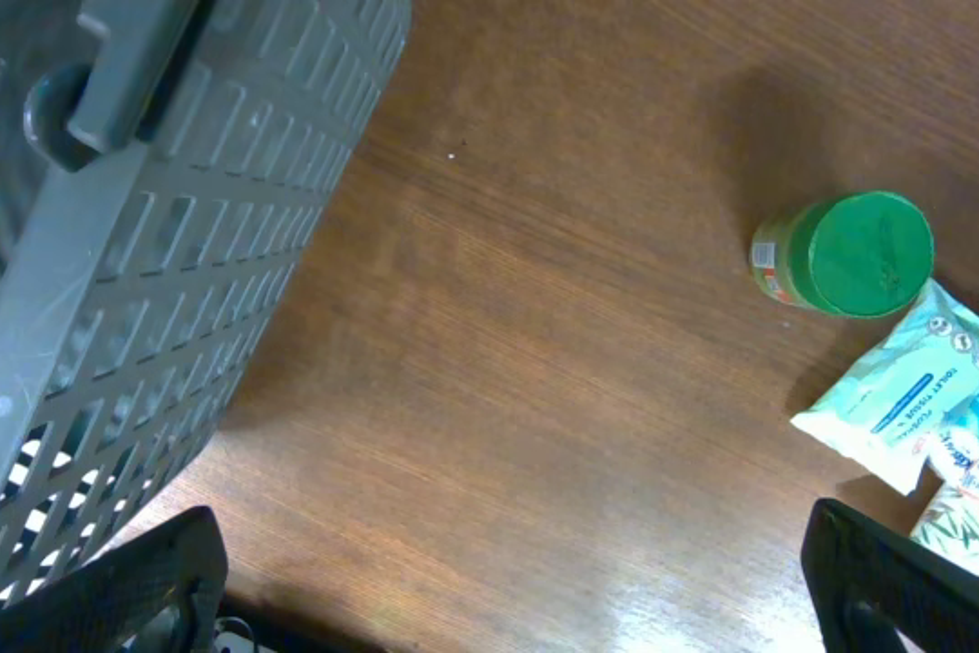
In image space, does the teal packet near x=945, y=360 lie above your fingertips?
Yes.
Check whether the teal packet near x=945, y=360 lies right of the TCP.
Yes.
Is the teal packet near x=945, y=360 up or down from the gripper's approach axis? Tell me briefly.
You'd move down.
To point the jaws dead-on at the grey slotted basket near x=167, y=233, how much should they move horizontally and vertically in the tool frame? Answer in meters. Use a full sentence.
Move the gripper 0.10 metres to the left and 0.02 metres up.
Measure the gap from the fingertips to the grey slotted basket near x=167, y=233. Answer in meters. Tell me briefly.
Something like 0.15 metres.
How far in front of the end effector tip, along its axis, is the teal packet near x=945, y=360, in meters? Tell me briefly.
About 0.23 metres along the axis.
